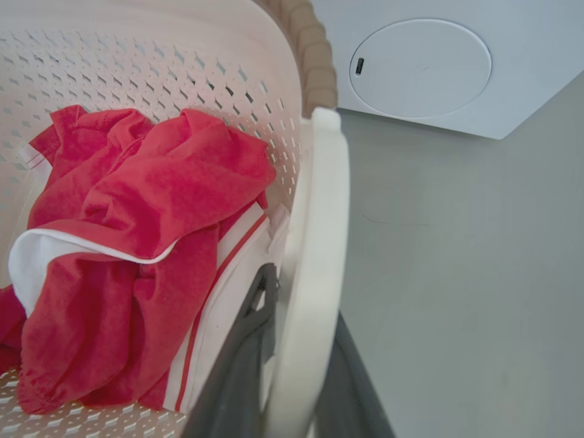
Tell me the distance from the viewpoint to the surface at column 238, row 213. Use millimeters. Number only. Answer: 163
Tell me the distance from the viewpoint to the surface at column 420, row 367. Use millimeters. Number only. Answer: 204
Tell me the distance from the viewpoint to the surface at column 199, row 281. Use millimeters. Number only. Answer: 152
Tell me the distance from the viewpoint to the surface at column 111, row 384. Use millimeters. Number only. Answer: 156
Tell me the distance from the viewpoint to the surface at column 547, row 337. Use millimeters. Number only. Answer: 199
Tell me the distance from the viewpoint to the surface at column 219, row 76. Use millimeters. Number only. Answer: 148
